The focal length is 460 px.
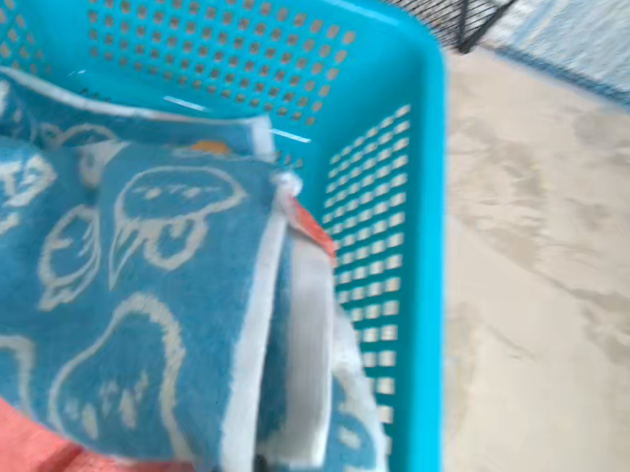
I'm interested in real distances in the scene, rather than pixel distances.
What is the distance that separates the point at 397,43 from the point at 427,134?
61mm

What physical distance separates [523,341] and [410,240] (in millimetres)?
168

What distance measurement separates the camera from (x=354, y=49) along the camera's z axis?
27.3cm

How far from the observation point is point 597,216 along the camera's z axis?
1.340 ft

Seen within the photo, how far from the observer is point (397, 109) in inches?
10.54

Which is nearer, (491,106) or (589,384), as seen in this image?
(589,384)

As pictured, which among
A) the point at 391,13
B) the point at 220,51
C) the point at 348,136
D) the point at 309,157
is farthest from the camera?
the point at 309,157

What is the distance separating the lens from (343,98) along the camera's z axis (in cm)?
30.1

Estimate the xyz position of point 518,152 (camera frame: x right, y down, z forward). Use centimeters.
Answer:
(16.5, -6.8, 40.4)

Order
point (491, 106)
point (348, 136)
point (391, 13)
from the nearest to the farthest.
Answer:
point (391, 13) < point (348, 136) < point (491, 106)

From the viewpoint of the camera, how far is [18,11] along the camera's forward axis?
226mm

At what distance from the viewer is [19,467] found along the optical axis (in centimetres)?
18.3

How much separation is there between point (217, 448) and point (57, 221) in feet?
0.398

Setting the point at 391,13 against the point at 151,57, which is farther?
the point at 151,57

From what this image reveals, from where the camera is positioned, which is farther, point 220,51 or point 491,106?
point 491,106

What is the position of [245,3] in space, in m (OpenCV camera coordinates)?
(-0.042, -0.129, 0.254)

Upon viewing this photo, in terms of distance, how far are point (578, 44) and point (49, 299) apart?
485 mm

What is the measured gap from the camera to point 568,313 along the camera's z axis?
1.210 feet

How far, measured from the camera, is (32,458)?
0.608ft

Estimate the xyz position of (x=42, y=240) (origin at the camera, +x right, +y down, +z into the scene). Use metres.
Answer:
(-0.105, 0.002, 0.163)

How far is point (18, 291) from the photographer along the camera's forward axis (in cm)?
15.4

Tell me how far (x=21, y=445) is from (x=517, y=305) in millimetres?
315

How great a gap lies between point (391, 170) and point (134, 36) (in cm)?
18.1
